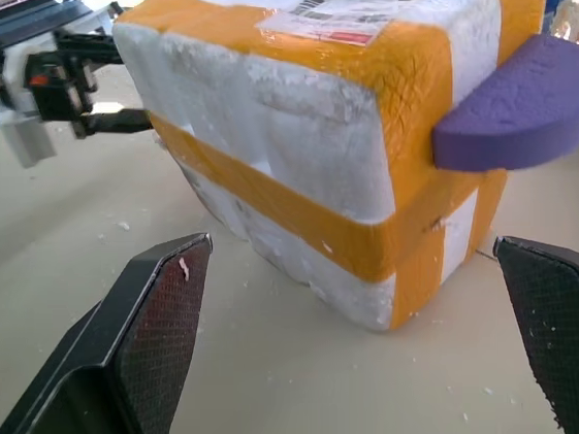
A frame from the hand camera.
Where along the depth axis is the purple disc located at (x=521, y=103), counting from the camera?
15.6 centimetres
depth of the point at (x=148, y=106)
30.3 centimetres
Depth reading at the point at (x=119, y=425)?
6.2 centimetres
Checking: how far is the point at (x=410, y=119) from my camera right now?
14.5 centimetres
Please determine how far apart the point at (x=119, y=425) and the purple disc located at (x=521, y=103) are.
16.8 centimetres
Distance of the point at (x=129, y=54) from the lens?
26.6 centimetres
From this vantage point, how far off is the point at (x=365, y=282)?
22.9 centimetres
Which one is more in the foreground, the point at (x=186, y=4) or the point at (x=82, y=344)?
the point at (x=82, y=344)
